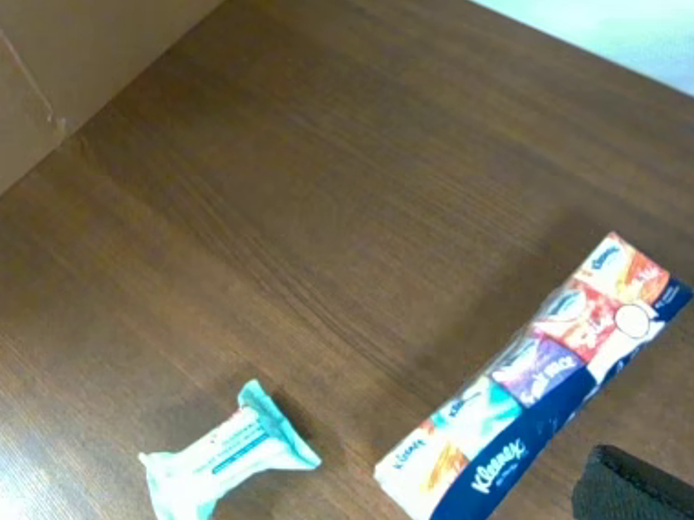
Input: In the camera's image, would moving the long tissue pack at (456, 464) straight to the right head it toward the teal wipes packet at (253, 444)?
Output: no
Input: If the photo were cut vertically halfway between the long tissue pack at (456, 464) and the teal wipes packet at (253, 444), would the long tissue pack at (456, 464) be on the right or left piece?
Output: right
